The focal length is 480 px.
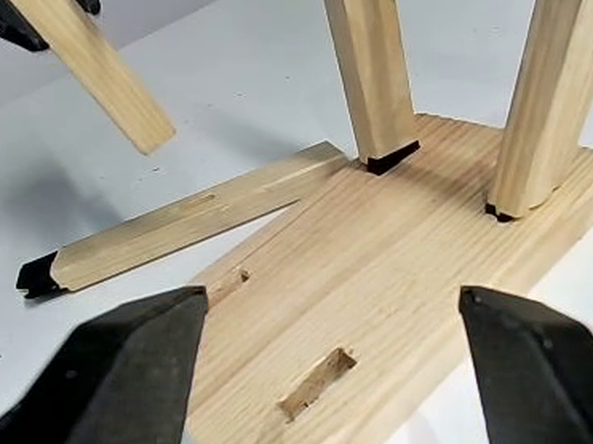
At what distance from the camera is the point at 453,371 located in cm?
19.3

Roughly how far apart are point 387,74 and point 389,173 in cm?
5.4

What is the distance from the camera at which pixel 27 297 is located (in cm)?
34.9

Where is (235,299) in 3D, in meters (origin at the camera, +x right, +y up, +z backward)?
(-0.030, -0.039, -0.246)

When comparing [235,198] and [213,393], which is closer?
[213,393]

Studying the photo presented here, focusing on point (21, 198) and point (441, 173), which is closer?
point (441, 173)

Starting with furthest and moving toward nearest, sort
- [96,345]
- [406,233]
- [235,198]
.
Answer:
[235,198] → [406,233] → [96,345]

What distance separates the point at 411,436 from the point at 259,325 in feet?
0.280

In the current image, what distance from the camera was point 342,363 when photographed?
198mm

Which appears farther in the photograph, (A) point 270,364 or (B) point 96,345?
(A) point 270,364

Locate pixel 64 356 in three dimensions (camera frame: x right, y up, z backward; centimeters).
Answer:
(-3.2, -1.9, -7.0)

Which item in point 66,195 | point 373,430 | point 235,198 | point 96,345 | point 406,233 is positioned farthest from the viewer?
point 66,195

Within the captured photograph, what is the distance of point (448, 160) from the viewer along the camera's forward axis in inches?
10.70

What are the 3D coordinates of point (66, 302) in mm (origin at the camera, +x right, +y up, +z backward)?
(-151, -55, -339)

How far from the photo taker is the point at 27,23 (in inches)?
9.74

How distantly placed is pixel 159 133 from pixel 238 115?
0.199 metres

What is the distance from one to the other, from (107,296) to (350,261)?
0.177m

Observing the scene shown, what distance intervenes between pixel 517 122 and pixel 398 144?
0.091 m

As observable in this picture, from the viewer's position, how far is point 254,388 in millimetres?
197

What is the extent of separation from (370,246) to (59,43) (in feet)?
0.572

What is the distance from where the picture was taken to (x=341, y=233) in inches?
10.05

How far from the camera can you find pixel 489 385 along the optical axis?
84 millimetres

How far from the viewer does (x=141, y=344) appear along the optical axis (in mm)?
76
